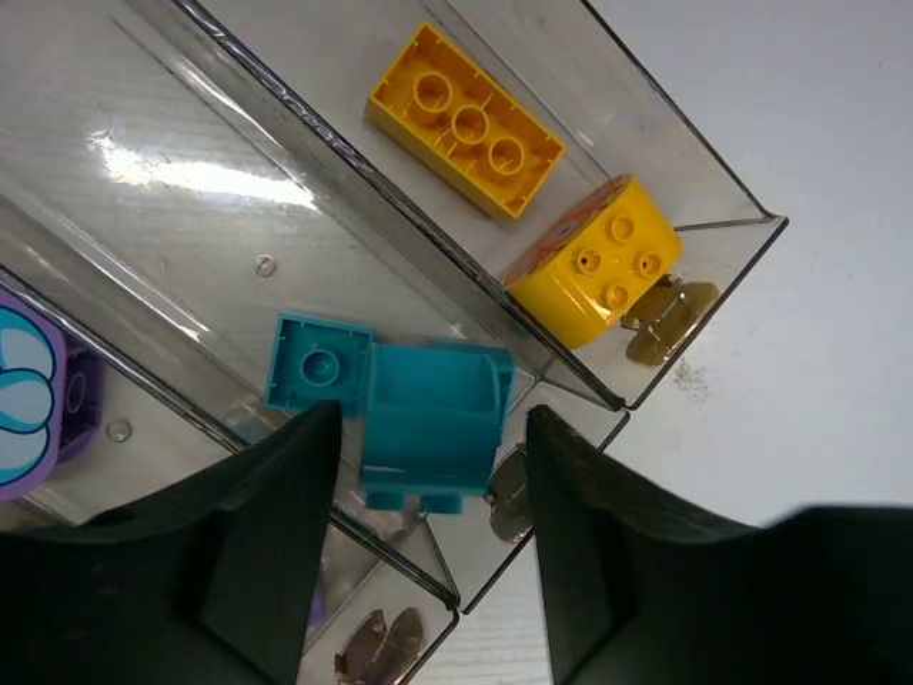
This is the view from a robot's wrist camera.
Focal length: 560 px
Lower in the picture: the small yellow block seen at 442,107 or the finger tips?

The finger tips.

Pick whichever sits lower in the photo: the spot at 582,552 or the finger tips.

The spot at 582,552.

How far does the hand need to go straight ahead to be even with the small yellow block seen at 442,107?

About 0.093 m.

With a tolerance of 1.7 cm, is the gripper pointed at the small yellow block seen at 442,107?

No.

